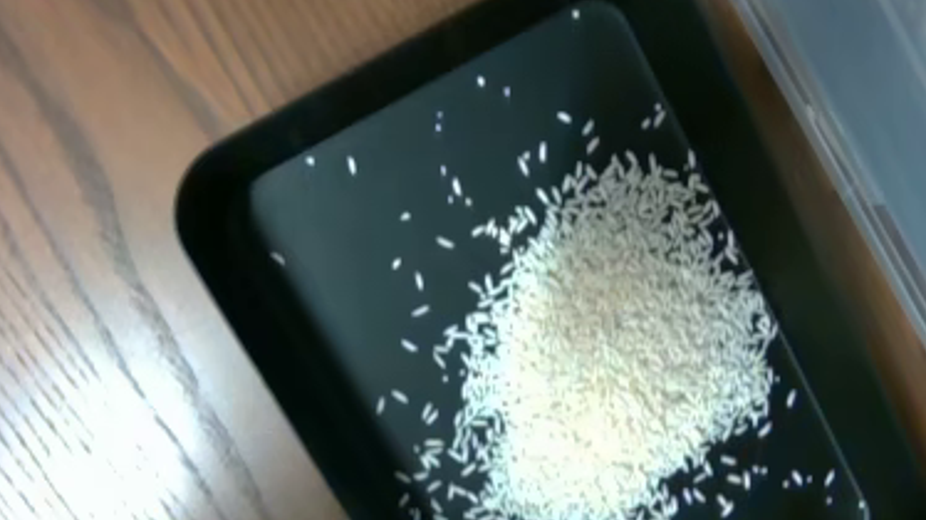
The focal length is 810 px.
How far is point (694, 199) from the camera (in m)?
0.310
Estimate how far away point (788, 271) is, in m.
0.306
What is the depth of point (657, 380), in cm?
31.6
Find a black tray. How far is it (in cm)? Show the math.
Location: (588, 38)
Edges: (345, 505), (810, 251)
Span in pixels = √((810 - 345)² + (505 - 251)²) = 530 px
Physical span ≈ 19.7 cm
Distance = focal length · physical span / span in pixels = 810 · 19.7 / 530 = 30.1 cm
